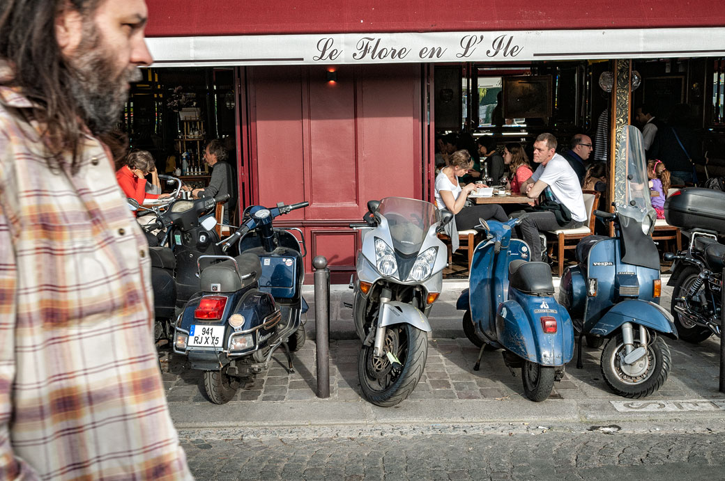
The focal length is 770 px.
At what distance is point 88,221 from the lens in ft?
4.87

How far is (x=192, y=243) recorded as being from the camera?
18.4ft

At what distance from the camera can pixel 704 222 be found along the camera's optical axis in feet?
19.2

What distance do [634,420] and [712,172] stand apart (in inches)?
337

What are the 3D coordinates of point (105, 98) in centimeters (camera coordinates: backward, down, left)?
(-158, -29, 53)

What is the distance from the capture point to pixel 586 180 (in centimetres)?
991

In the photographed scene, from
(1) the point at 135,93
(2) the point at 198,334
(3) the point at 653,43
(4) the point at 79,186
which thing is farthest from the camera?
(1) the point at 135,93

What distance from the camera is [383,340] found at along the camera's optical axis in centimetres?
486

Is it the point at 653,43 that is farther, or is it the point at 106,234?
the point at 653,43

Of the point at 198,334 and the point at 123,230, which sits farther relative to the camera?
the point at 198,334

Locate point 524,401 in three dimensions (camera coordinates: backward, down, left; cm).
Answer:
(-507, 107, -107)

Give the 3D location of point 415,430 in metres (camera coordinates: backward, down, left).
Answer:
(-4.69, 1.16, -0.32)

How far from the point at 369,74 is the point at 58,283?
283 inches

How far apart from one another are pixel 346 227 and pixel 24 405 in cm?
705

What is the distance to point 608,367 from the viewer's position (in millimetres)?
5082

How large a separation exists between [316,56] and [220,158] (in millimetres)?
2296

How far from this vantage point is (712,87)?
13.2m

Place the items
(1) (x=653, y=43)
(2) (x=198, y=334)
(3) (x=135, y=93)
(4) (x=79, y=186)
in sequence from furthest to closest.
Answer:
(3) (x=135, y=93) > (1) (x=653, y=43) > (2) (x=198, y=334) > (4) (x=79, y=186)

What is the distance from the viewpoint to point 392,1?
7.86 metres

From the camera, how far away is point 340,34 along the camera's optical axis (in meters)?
7.56

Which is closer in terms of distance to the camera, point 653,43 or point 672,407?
point 672,407

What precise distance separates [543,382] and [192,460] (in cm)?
220

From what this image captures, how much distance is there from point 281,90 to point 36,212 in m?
7.12
